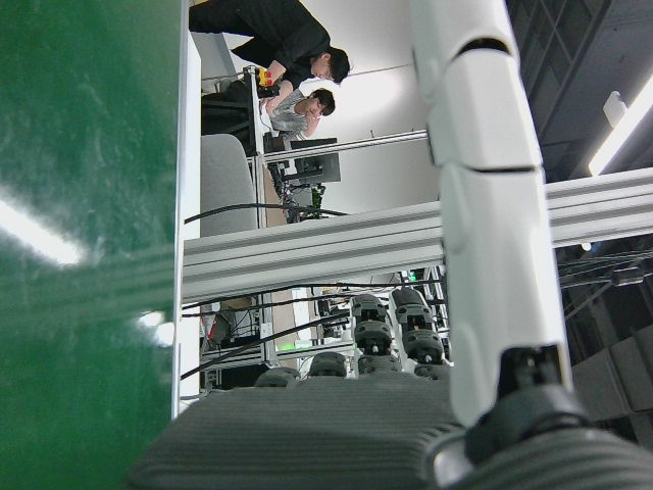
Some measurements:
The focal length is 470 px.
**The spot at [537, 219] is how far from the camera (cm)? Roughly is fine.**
7 cm

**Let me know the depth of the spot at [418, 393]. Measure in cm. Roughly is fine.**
10 cm

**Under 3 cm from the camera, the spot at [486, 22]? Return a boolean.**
false

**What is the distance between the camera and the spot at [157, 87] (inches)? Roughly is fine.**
14 in

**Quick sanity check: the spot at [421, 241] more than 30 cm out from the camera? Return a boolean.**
true

